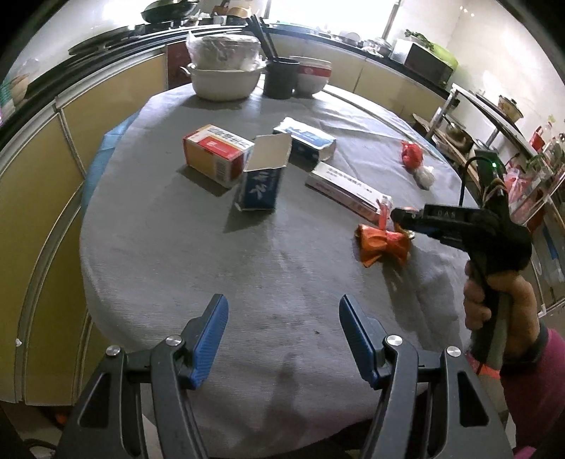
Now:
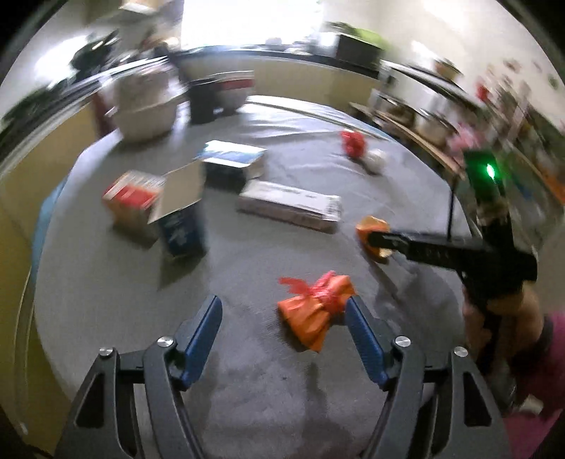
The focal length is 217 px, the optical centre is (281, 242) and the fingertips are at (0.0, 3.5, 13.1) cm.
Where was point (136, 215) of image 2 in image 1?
[217, 164]
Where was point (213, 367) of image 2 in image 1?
[260, 308]
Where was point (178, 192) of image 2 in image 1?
[267, 154]
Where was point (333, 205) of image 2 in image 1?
[385, 203]
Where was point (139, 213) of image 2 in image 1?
[222, 162]
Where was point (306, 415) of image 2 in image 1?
[327, 369]
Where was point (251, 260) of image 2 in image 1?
[311, 229]
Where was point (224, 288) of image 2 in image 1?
[284, 245]
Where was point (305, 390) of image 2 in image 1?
[331, 347]
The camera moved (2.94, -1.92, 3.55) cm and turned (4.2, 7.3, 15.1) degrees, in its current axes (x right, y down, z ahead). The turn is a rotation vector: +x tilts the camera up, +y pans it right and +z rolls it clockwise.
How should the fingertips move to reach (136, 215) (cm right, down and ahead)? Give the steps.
In image 1: (217, 164)
Lens distortion: too large to triangulate
Depth ≈ 18.6 cm
Right of the camera ≈ -14.9 cm
Down from the camera ≈ -2.7 cm
Offset = (right, down, depth) - fingertips = (-14.9, -2.7, 18.6) - (0.0, 3.5, 13.1) = (-14.9, -6.2, 5.5) cm
Would the fingertips close on that exact spot? no
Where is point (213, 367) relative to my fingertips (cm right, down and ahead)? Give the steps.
In image 1: (260, 308)
Lens distortion: too large to triangulate
Depth ≈ 14.3 cm
Right of the camera ≈ -5.3 cm
Down from the camera ≈ 9.7 cm
Offset = (right, down, depth) - fingertips = (-5.3, 9.7, 14.3) - (0.0, 3.5, 13.1) = (-5.3, 6.2, 1.2) cm
Would the fingertips close on that exact spot? no
